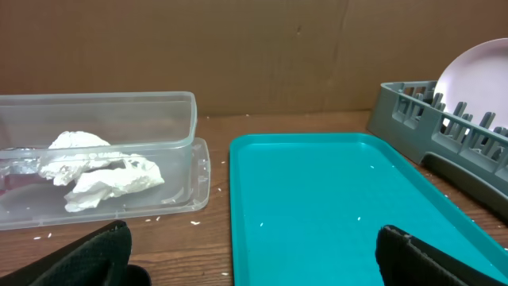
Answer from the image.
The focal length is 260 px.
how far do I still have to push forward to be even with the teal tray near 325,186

Close to 25.6 cm.

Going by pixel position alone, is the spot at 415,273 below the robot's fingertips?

Yes.

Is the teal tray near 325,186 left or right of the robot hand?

It's right for the teal tray near 325,186.

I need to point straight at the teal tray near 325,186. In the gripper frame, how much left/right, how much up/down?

The gripper should go 10.9 cm right and 16.0 cm down.

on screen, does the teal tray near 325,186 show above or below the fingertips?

In the shot, the teal tray near 325,186 is above the fingertips.

